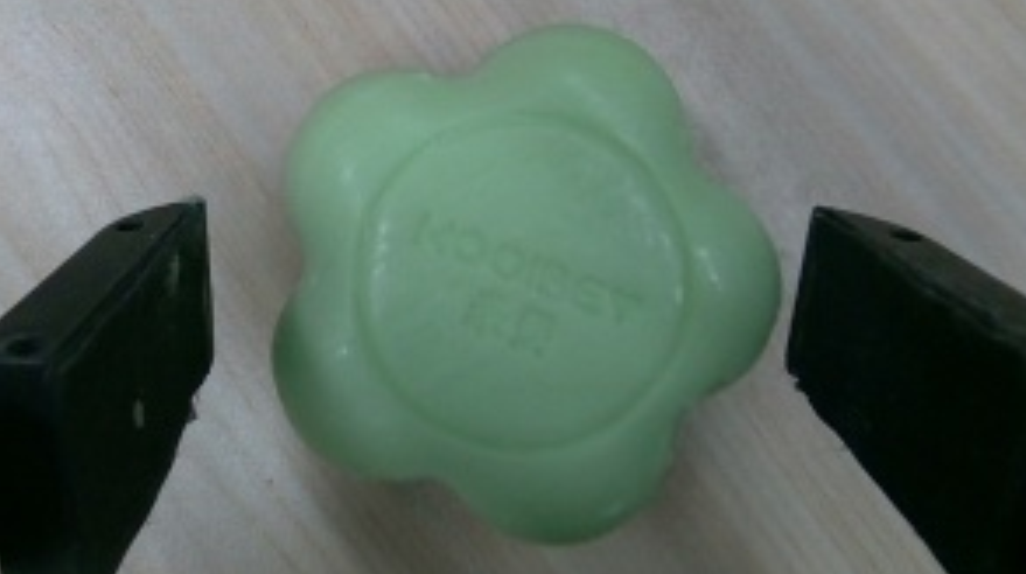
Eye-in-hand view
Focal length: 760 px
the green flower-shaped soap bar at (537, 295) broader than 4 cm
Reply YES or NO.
YES.
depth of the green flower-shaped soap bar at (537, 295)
Around 8.9 cm.
